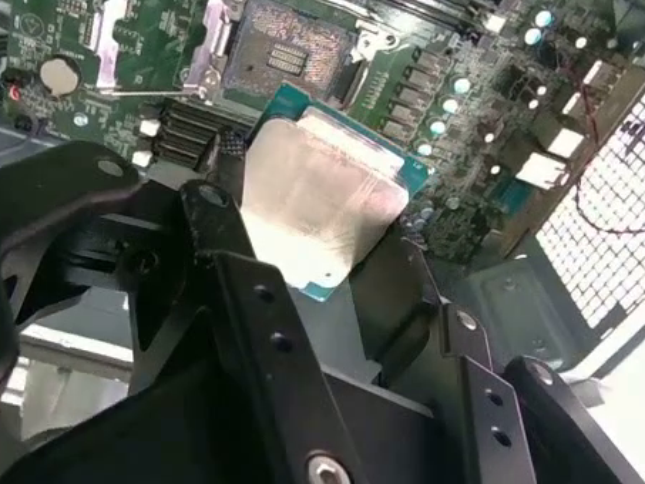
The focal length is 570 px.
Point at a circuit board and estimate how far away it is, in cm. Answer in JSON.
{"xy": [443, 19], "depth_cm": 28.6}
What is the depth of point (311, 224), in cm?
14.8
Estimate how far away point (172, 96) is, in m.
0.315
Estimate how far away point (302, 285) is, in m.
0.161
